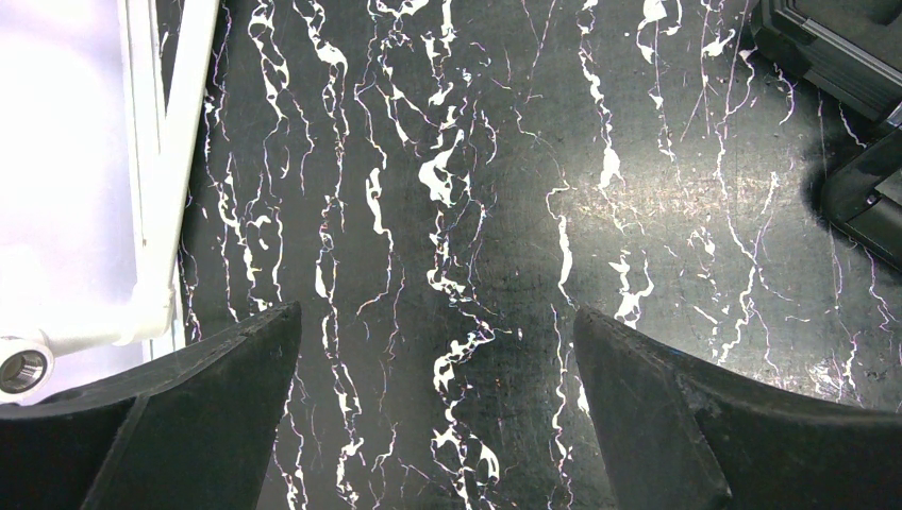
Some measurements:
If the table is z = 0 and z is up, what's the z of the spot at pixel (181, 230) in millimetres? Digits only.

0

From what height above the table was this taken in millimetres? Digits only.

338

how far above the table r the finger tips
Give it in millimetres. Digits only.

196

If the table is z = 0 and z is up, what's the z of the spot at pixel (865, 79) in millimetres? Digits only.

42

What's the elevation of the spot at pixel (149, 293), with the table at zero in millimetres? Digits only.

23

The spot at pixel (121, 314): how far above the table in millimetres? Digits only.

52

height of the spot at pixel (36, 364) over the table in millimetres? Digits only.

131

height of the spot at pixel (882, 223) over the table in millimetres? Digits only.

21

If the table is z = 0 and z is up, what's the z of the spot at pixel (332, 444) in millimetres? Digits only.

0

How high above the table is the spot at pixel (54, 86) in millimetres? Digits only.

30

